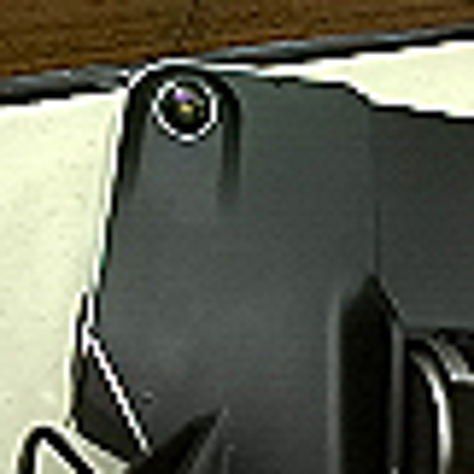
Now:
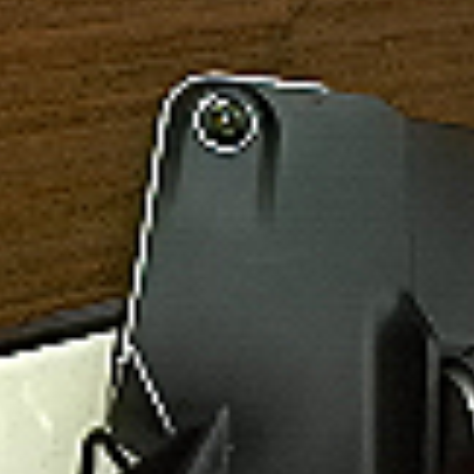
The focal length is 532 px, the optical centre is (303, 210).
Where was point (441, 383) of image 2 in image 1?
[406, 366]
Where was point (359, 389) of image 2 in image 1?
[325, 374]
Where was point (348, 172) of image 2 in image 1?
[312, 158]
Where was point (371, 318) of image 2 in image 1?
[336, 304]
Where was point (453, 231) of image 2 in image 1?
[419, 215]
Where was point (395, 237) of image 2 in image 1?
[359, 222]
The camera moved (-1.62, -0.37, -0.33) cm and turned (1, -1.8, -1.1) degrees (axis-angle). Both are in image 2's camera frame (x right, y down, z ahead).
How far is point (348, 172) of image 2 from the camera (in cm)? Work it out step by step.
Match in image 1: (312, 158)
Lens distortion: small
Corrected for the turn = (312, 158) rotated by (-1, 1.8, 1.1) degrees = (330, 168)
Shift in x = 330 − 348 = -18 px
Pixels from centre = 330 − 303 = 27 px
Depth = (focal length × move right − pixels from centre × move ahead) / shift = (532 × (-1.62) − 27 × (-0.33)) / (-18) = (-861.84 − (-8.91)) / (-18) = -852.93 / (-18) = 47.4 cm
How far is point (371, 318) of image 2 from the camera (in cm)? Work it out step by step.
Match in image 1: (336, 304)
Lens distortion: small
Corrected for the turn = (336, 304) rotated by (-1, 1.8, 1.1) degrees = (351, 315)
Shift in x = 351 − 371 = -20 px
Pixels from centre = 351 − 303 = 48 px
Depth = (focal length × move right − pixels from centre × move ahead) / shift = (532 × (-1.62) − 48 × (-0.33)) / (-20) = (-861.84 − (-15.84)) / (-20) = -846 / (-20) = 42.3 cm
